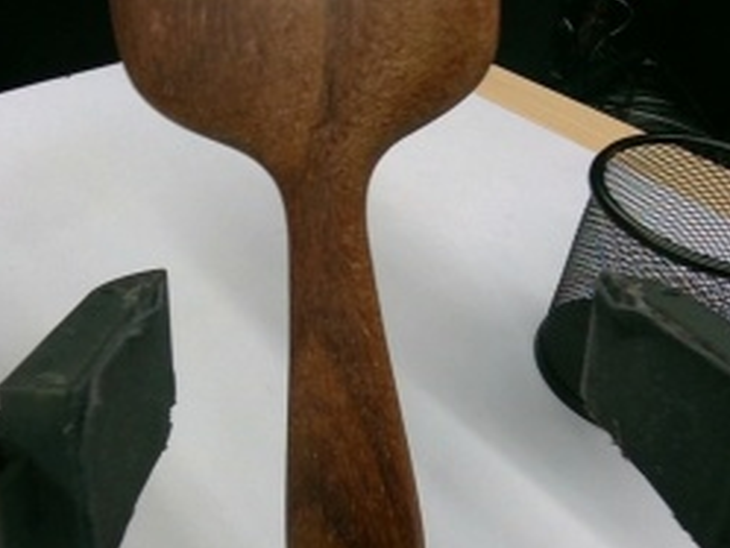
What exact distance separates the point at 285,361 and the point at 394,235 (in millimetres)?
110

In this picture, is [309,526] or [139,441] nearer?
[139,441]

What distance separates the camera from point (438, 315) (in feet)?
1.055

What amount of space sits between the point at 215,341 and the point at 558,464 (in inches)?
6.25

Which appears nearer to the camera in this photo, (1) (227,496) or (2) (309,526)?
(2) (309,526)

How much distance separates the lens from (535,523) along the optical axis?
244mm

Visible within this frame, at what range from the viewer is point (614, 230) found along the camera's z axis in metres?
0.233

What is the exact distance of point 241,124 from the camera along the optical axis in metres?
0.127

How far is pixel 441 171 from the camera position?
0.419m

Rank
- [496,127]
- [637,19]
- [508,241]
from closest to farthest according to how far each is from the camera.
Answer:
[508,241], [496,127], [637,19]

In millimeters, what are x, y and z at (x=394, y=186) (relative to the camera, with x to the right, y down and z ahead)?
(18, -55, 403)

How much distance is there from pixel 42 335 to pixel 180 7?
0.715 feet

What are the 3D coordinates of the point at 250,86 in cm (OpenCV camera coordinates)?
(-2.3, -3.7, 12.5)

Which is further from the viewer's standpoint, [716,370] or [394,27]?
[394,27]

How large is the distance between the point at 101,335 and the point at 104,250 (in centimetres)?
28.2

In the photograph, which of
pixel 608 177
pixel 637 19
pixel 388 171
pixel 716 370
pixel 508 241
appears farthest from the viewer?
pixel 637 19

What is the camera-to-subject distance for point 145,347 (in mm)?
83

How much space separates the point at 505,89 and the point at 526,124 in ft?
0.300

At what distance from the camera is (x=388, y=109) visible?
12.8cm

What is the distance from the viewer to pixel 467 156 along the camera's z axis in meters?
0.436

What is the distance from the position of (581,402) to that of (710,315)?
0.205m

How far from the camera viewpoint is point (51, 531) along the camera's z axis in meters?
0.068

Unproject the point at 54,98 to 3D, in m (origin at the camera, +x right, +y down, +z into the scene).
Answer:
(-0.228, -0.129, 0.452)
